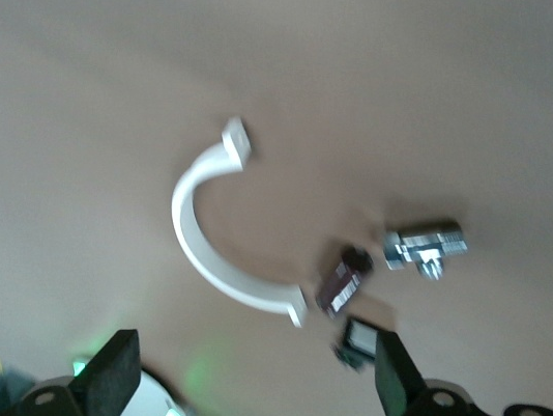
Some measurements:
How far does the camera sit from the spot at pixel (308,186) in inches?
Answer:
12.5
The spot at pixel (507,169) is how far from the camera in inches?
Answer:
10.3
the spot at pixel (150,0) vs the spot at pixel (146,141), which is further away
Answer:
spot at pixel (146,141)
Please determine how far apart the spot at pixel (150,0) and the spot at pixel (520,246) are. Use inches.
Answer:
12.4
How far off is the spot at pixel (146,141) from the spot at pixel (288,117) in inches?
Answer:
5.1
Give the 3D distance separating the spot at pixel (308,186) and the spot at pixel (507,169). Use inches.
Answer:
5.5
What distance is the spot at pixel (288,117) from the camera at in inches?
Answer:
11.3
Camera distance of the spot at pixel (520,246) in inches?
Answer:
11.5
